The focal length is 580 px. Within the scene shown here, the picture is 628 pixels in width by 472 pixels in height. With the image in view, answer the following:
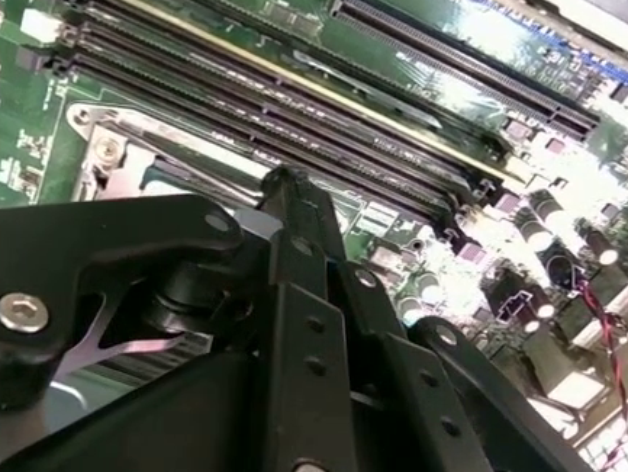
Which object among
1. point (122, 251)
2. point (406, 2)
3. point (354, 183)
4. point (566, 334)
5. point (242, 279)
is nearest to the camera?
point (122, 251)

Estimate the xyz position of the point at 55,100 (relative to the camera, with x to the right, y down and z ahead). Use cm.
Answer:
(-8.5, -4.5, 18.2)

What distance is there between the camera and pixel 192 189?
7.63 inches

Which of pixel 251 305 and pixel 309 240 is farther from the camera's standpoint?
pixel 309 240

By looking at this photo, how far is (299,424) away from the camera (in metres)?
0.072

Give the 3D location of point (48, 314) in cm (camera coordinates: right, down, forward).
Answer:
(-3.5, 1.0, 7.2)

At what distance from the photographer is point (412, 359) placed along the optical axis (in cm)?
9.9

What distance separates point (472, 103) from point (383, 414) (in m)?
0.127

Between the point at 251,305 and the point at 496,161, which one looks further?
the point at 496,161

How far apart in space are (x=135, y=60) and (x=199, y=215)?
0.084m

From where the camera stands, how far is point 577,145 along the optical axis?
0.200 m

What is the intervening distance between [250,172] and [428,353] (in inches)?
4.35

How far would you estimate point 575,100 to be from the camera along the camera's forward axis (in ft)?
0.630

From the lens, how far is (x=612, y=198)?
0.212 metres

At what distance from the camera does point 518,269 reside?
22.7cm

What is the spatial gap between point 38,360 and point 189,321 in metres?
0.045

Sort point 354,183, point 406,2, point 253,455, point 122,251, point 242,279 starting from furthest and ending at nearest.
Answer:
point 354,183, point 406,2, point 242,279, point 122,251, point 253,455

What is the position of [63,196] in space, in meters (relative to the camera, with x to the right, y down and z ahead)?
(-0.091, -0.014, 0.201)

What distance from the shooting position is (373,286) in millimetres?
129

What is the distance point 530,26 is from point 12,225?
157mm

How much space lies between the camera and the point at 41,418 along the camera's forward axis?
72 millimetres

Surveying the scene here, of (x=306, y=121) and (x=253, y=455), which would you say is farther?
(x=306, y=121)

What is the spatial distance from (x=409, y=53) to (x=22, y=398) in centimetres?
14.1
